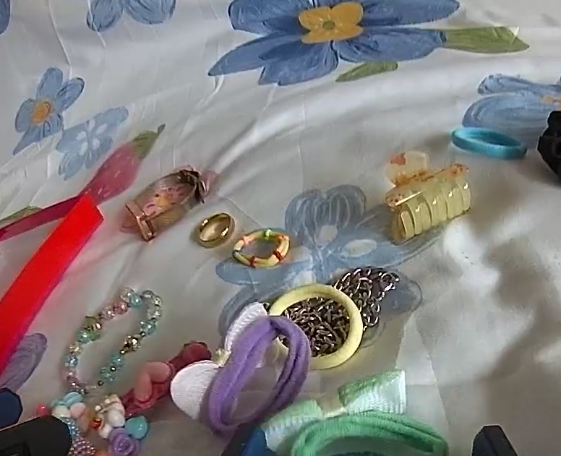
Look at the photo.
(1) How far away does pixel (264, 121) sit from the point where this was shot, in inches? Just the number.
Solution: 13.4
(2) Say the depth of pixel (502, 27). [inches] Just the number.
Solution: 15.0
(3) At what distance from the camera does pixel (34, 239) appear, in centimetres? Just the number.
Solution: 39.4
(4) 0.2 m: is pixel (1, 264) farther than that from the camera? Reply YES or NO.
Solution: YES
